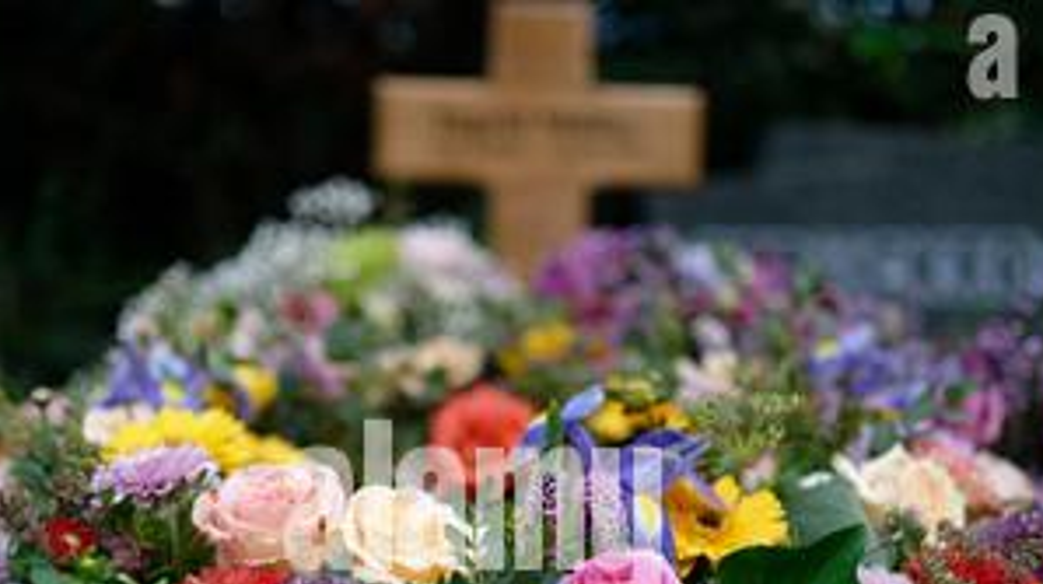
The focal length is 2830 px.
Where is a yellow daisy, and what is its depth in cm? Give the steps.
Pixel: (201, 435)
Edges: (117, 431), (299, 452)
Apparent size = sqrt((299 - 117)^2 + (452 - 431)^2) = 183 px
Physical size ≈ 9.2 cm
Distance = focal length * physical size / apparent size = 2830 * 9.2 / 183 = 142.3 cm
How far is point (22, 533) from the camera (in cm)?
137.1
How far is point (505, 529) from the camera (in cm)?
123.6
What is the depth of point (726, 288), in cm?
190.0
